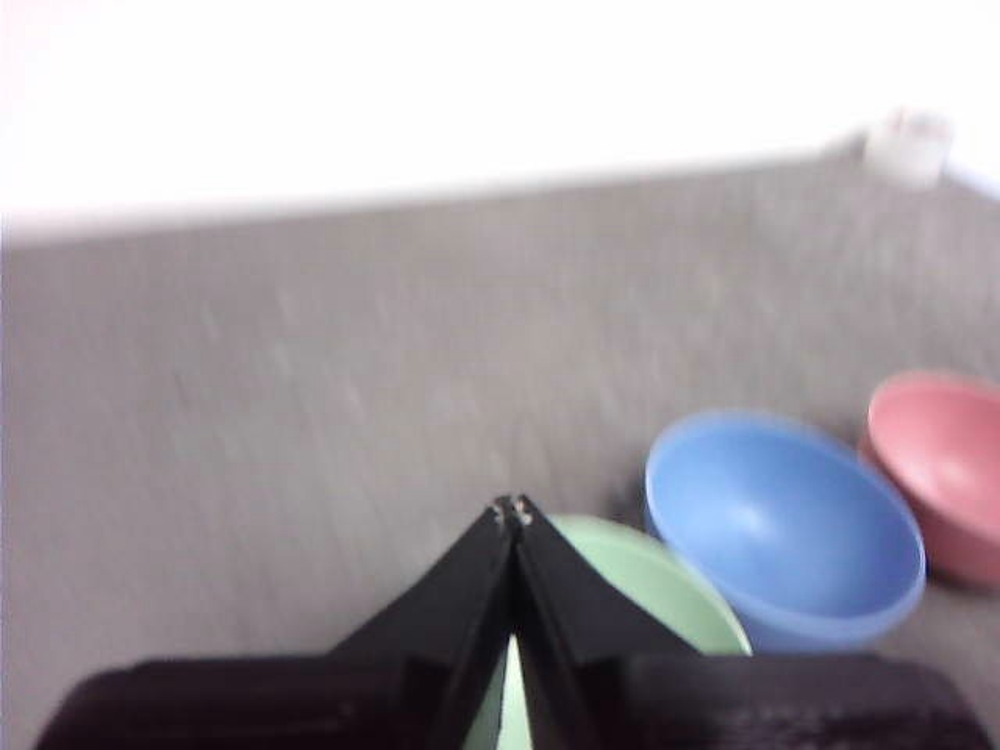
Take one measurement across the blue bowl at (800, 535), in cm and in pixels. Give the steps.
Physical size ≈ 15.6 cm
Opposite edges: (691, 418), (880, 633)
Size in the image = √((880 - 691)² + (633 - 418)²) = 286 px
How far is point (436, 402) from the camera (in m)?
0.577
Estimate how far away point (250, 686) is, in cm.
5.5
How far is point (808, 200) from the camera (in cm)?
95.4
